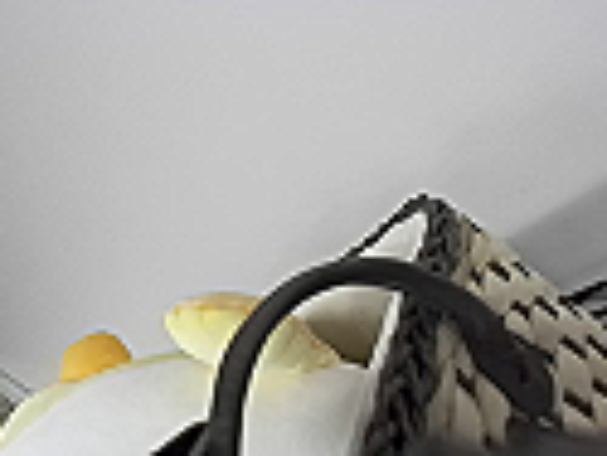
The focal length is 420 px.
The 3D distance between the spot at (225, 162) and the spot at (16, 36) comes to 25.1 cm.
The 3D distance between the spot at (590, 138) and the spot at (55, 254) comes to 73.9 cm.
The 3D distance between the spot at (410, 80) and the spot at (182, 230) comes to 33.4 cm.
Seen from the camera, the spot at (55, 254) lies at a depth of 69.8 cm.
Of the spot at (590, 138) and the spot at (2, 351), the one sitting further away is the spot at (2, 351).
